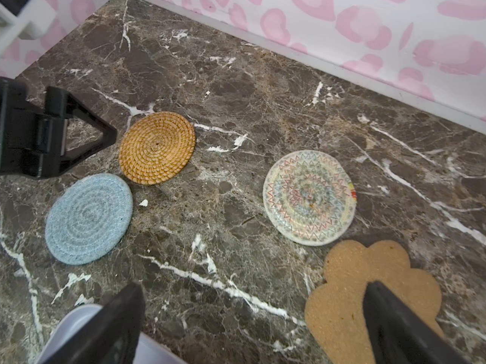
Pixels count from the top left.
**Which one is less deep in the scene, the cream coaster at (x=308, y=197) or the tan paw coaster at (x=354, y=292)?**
Closer: the tan paw coaster

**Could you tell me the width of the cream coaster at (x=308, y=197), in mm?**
Around 103 millimeters, I'd say.

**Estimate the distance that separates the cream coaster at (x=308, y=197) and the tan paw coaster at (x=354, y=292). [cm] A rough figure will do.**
roughly 10 centimeters

